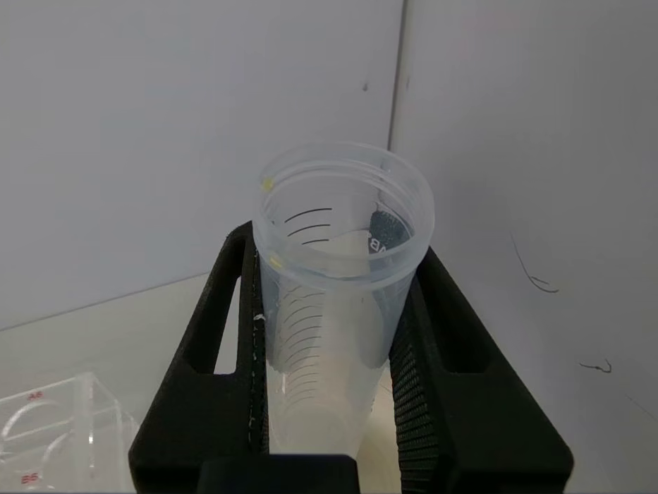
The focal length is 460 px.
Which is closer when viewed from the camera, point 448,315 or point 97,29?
point 448,315

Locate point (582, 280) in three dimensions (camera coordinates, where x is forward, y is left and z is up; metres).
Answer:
(0.175, -0.091, -0.012)

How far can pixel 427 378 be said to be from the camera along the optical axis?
0.112m

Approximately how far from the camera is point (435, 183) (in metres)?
0.259

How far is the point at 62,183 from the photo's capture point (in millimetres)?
235

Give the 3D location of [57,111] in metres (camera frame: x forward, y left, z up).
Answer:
(0.208, 0.130, 0.065)

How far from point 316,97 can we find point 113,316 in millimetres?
201

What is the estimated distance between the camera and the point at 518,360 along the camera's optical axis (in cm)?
22.8

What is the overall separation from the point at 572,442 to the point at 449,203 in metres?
0.123

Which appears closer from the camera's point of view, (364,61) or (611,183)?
(611,183)

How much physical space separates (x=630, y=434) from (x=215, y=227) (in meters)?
0.236

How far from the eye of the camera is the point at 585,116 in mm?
156

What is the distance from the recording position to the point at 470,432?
98 millimetres

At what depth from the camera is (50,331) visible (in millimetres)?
298

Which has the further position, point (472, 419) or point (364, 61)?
point (364, 61)

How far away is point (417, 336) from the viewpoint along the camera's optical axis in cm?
12.5

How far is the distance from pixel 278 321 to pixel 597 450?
0.480 feet

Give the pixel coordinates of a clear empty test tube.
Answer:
[340, 275]
